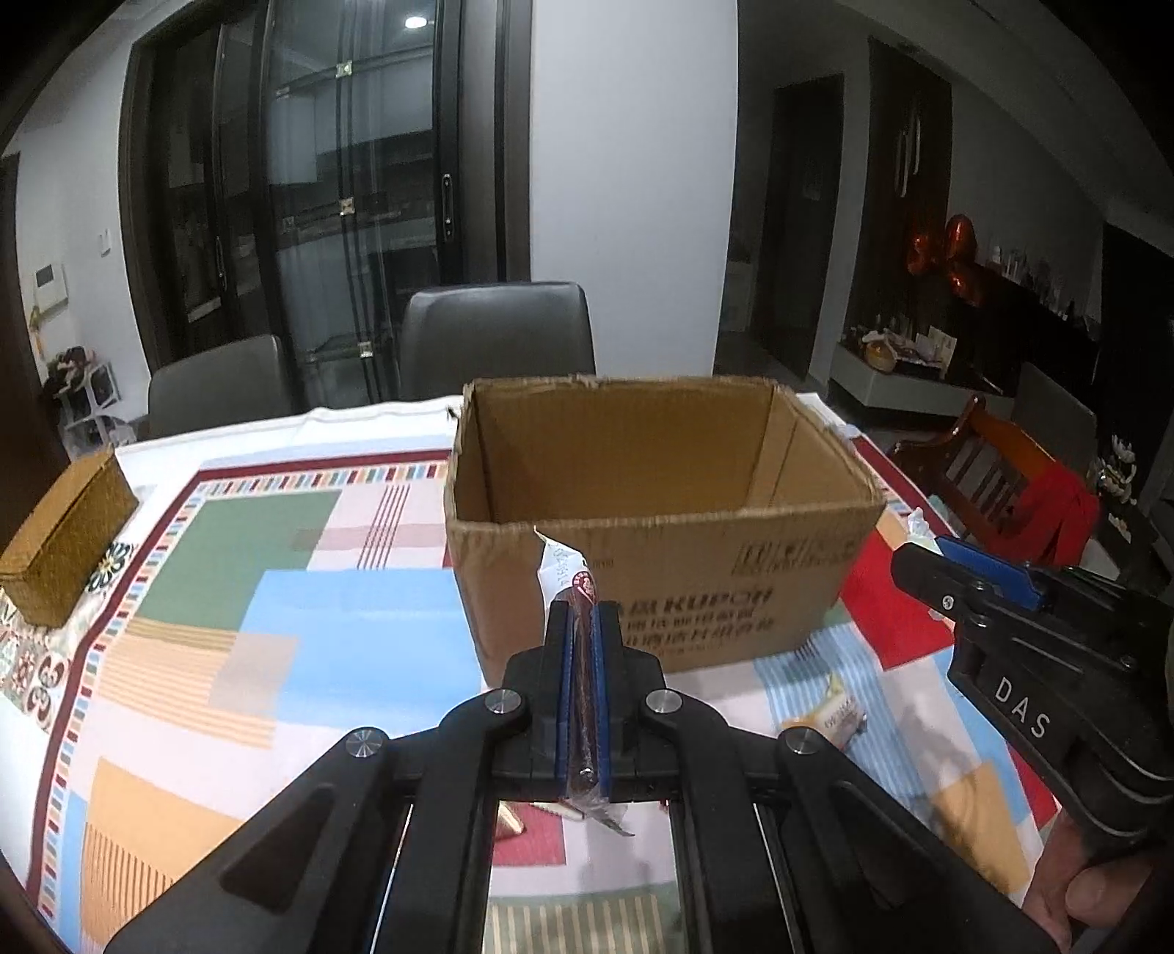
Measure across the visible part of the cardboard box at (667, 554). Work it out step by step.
Actual size ≈ 19.8 cm
Opposite edges: (654, 381), (676, 669)
Apparent size = sqrt((676 - 654)^2 + (669 - 381)^2) = 289 px
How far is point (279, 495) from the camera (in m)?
0.445
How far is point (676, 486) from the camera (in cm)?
36.5
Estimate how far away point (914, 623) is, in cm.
30.8
